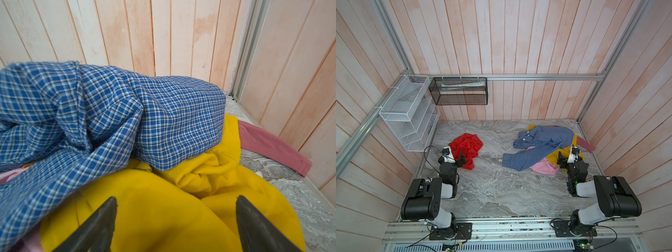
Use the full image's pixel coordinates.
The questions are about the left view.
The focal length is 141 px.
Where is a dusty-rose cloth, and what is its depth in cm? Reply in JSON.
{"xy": [271, 146], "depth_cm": 26.3}
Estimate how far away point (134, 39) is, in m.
0.400
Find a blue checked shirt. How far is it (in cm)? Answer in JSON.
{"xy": [93, 113], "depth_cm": 11.2}
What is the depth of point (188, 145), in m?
0.153
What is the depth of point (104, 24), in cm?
37.6
